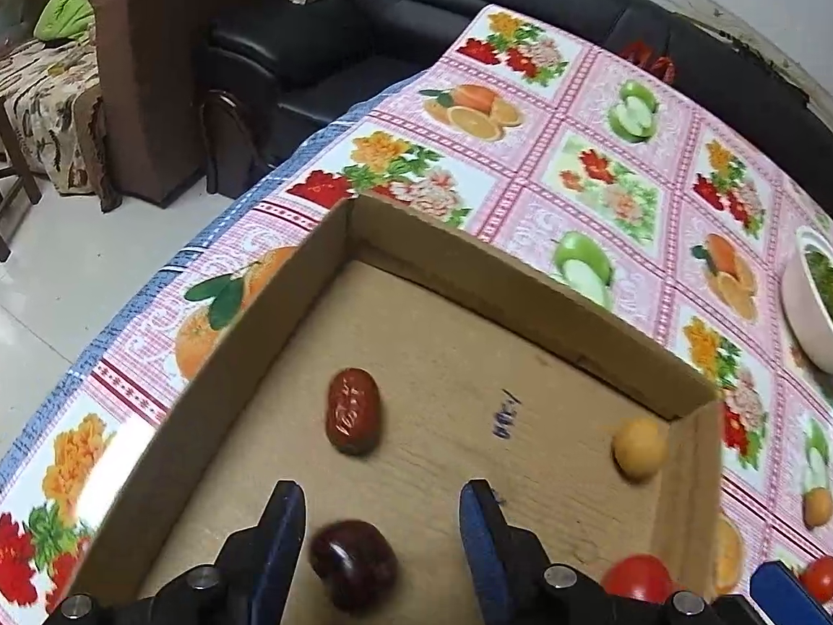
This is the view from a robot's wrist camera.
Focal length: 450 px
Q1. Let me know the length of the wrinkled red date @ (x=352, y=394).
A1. 3.1 centimetres

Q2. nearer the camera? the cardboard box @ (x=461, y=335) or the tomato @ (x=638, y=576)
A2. the tomato

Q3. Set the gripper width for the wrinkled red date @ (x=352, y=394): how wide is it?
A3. 2.0 centimetres

